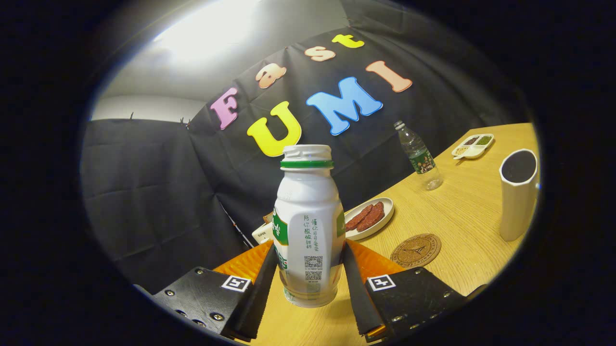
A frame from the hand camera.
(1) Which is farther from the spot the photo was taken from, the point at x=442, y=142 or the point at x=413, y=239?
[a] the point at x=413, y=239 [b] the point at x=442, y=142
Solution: [b]
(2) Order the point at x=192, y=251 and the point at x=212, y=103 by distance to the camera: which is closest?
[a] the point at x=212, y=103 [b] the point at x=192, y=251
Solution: [b]
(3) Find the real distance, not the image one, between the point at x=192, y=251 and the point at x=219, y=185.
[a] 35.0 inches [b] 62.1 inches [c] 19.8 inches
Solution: [c]
